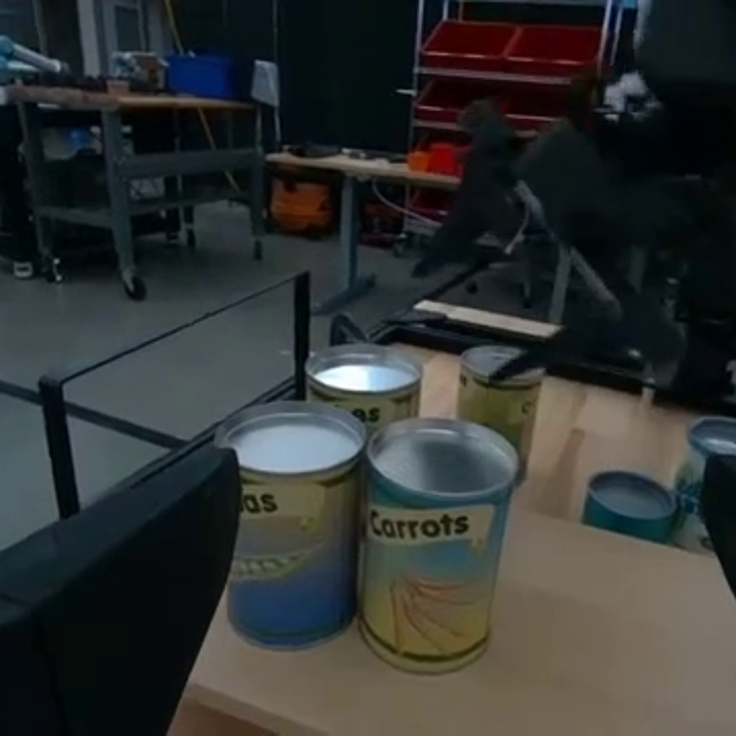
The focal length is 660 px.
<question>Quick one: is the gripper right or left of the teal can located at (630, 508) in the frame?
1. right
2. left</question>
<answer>2</answer>
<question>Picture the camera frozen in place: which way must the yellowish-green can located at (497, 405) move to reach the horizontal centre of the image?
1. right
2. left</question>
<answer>2</answer>
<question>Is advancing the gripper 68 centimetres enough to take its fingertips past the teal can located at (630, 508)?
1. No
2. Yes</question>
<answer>2</answer>
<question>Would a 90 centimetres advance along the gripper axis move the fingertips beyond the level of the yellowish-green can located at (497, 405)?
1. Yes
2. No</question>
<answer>1</answer>
